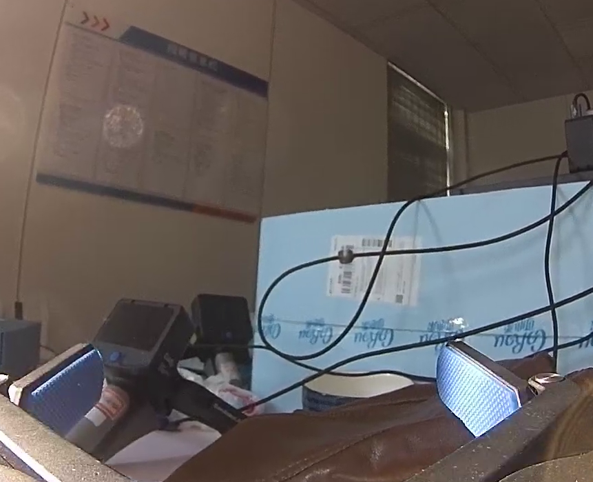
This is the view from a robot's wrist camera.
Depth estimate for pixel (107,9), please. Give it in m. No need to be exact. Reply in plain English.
It's about 2.0 meters away.
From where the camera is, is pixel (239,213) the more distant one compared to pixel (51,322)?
Yes.
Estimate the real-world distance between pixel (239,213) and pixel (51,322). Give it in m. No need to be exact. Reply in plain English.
I'd say 1.1 meters.
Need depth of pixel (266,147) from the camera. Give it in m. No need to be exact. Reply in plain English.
2.6 meters from the camera.
